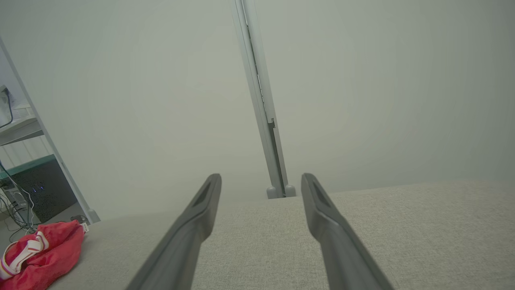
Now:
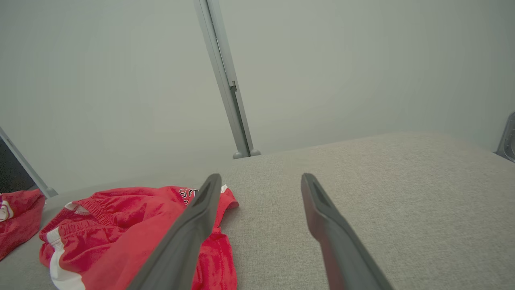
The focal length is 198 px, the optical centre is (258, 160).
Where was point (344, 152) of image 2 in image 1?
[402, 205]
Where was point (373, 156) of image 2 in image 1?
[440, 215]
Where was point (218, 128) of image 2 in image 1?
[254, 163]
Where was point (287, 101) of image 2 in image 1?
[326, 139]
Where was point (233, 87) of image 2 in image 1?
[271, 124]
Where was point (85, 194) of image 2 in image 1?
[125, 225]
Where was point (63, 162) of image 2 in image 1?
[106, 187]
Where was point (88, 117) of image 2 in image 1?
[135, 148]
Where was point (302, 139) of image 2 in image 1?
[342, 178]
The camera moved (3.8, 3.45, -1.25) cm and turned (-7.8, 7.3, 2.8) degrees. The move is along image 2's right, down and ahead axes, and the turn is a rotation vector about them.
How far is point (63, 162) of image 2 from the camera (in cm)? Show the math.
Match in image 1: (106, 187)
Lens distortion: too large to triangulate
Depth by eye ≈ 84.1 cm
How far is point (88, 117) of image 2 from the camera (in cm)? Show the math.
Match in image 1: (135, 148)
Lens distortion: small
Without the rotation = (135, 148) rotated by (7.8, -7.3, -2.8) degrees = (93, 125)
Disparity in y = 125 − 117 = 8 px, too small to triangulate
Depth by eye ≈ 74.0 cm
